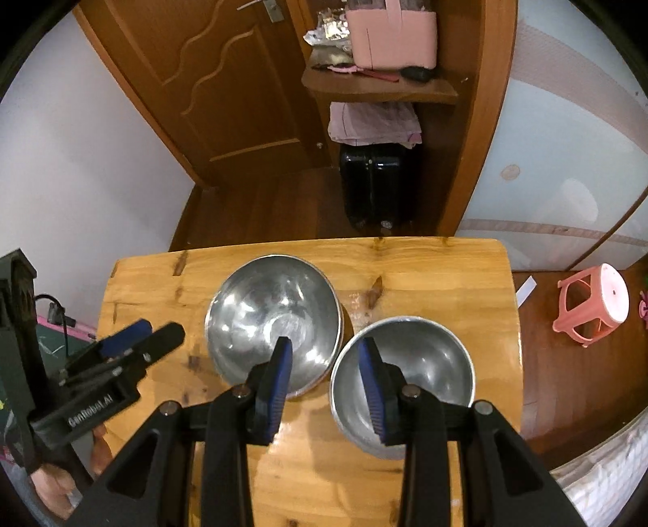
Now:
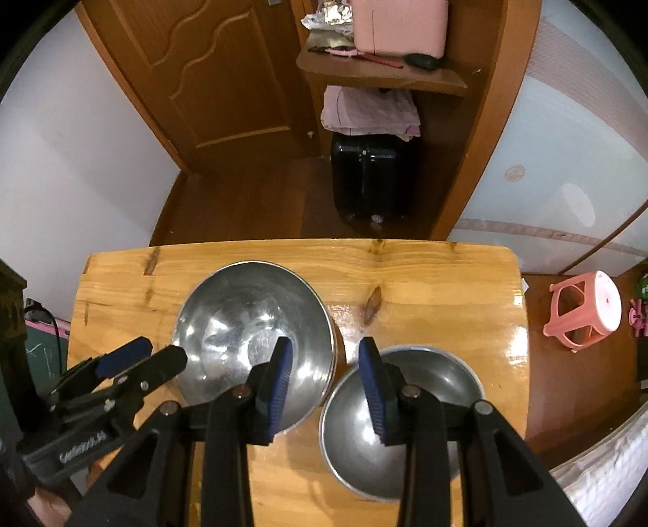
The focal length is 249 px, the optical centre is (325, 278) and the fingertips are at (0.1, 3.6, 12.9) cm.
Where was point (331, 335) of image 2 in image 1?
[339, 318]
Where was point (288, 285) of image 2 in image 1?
[305, 275]
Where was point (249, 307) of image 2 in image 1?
[272, 293]
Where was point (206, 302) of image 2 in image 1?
[234, 292]
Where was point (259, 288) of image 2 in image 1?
[280, 277]
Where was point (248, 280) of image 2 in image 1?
[271, 271]
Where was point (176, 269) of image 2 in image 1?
[204, 268]
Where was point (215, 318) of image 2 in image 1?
[243, 303]
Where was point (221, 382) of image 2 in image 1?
[247, 356]
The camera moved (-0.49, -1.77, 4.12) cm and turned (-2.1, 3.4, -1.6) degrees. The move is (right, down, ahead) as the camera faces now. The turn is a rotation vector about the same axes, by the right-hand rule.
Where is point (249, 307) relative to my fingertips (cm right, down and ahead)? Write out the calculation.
Match in image 1: (272, 293)
Lens distortion: small
With the camera's turn undone = (272, 293) rotated by (2.1, -3.4, 1.6) degrees = (256, 282)
Parallax in y = 282 - 307 = -25 px
Pixels from centre = 282 - 278 = 4 px
Depth = (focal length * move down - pixels from centre * move ahead) / parallax = (249 * (-1.77) - 4 * 4.12) / (-25) = (-440.73 - 16.48) / (-25) = -457.21 / (-25) = 18.3 cm
Right of the camera ~ -5.8 cm
Down from the camera ~ 2.2 cm
Offset = (right, down, depth) - fingertips = (-5.8, 2.2, 18.3) - (0.1, 3.6, 12.9) = (-5.9, -1.4, 5.4) cm
Would the fingertips close on that exact spot? no
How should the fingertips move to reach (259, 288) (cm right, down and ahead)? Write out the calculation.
Match in image 1: (280, 277)
Lens distortion: small
With the camera's turn undone = (280, 277) rotated by (2.1, -3.4, 1.6) degrees = (265, 266)
Parallax in y = 266 - 288 = -22 px
Pixels from centre = 266 - 278 = -12 px
Depth = (focal length * move down - pixels from centre * move ahead) / parallax = (249 * (-1.77) - (-12) * 4.12) / (-22) = (-440.73 - (-49.44)) / (-22) = -391.29 / (-22) = 17.8 cm
Right of the camera = (x - centre x) * depth / focal length = (259 - 325) * 17.8 / 249 = -4.7 cm
Down from the camera = (y - centre y) * depth / focal length = (288 - 278) * 17.8 / 249 = 0.7 cm
Offset = (right, down, depth) - fingertips = (-4.7, 0.7, 17.8) - (0.1, 3.6, 12.9) = (-4.8, -2.9, 4.9) cm
Would the fingertips close on that exact spot? no
